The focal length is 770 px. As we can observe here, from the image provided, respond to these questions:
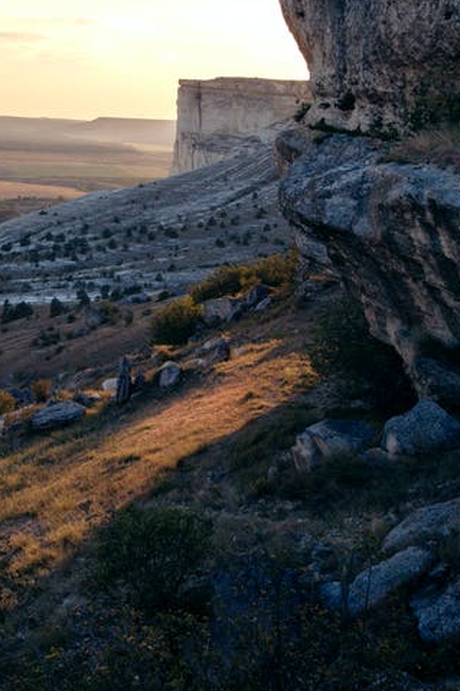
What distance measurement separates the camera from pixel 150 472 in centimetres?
1685

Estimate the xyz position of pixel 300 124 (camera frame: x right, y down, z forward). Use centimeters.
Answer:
(168, -521, 1786)

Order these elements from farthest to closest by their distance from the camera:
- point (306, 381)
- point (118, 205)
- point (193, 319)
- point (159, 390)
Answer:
point (118, 205) > point (193, 319) > point (159, 390) > point (306, 381)

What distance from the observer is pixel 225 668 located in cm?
799

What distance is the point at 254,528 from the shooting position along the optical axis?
12.6 meters

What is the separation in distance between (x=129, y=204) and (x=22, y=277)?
1701cm

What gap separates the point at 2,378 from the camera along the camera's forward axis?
31890 millimetres

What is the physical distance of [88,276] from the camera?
4691cm

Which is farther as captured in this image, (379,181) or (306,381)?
(306,381)

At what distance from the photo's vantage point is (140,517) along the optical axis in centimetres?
1073

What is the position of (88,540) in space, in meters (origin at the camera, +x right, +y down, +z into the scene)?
(-2.61, 3.56, 14.42)

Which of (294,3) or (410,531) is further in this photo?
(294,3)

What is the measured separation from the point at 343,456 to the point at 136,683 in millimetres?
7397

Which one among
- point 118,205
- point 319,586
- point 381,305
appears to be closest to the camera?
point 319,586

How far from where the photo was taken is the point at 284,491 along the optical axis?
44.3 ft

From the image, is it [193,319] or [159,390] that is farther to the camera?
[193,319]

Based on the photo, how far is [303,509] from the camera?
12.8 meters

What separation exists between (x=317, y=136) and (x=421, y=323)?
492cm

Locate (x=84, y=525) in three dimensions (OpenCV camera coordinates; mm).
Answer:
(-2825, 3462, 15105)

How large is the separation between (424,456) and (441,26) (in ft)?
24.2

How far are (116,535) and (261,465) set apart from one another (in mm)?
5151

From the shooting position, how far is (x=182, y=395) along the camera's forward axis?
2273 cm

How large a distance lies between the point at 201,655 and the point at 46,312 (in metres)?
34.8
